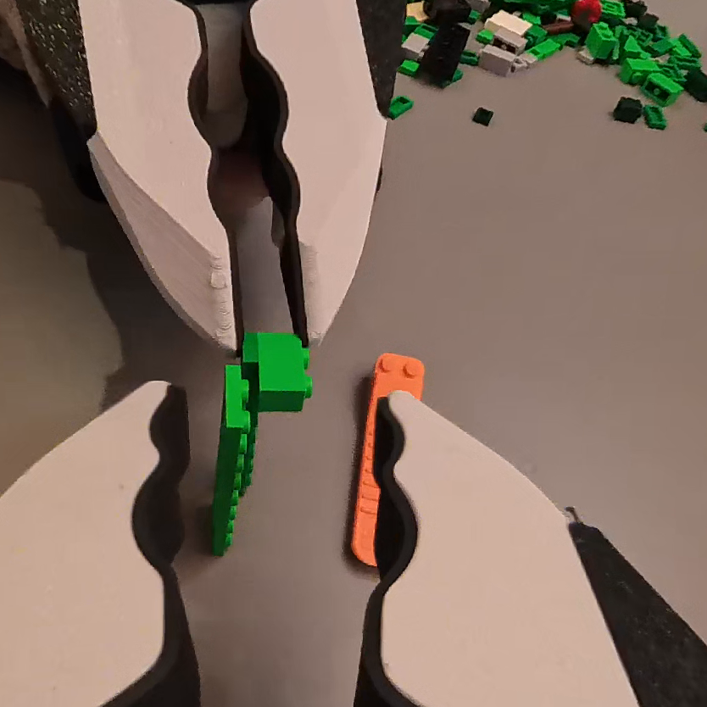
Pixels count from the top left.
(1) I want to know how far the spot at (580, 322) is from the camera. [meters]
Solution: 0.273 meters
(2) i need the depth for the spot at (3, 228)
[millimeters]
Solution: 242 millimeters
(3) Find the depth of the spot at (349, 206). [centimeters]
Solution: 15.9 centimeters
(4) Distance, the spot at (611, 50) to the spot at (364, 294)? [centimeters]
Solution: 23.7 centimeters
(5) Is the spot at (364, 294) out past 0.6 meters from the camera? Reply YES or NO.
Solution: NO
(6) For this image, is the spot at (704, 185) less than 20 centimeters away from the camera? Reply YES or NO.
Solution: NO
